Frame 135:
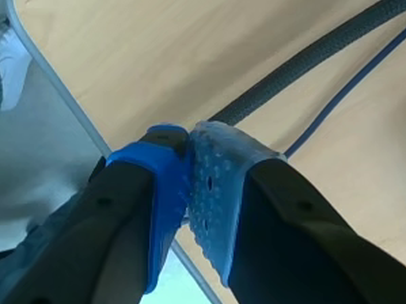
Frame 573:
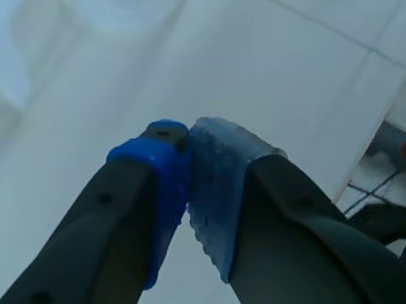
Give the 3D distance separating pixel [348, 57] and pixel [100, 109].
12.6 cm
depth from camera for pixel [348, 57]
27.2 cm
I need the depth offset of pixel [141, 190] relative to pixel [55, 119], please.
-16.9 cm
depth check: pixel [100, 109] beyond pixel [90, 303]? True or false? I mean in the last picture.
True
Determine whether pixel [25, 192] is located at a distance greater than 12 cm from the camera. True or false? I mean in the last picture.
True
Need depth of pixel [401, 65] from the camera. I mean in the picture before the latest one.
39.2 cm
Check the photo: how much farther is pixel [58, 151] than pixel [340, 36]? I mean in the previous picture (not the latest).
84.0 cm
